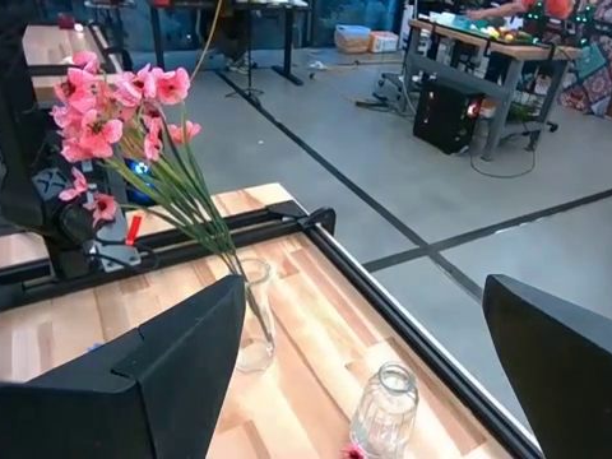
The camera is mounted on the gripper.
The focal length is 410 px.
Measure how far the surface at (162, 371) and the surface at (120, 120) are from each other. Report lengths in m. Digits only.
0.281
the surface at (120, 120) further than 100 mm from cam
Yes.
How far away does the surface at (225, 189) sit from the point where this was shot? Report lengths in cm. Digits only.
249.6
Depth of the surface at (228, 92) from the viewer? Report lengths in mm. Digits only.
4001
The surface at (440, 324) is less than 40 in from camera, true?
No.
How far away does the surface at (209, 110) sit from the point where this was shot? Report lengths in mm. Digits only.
3581
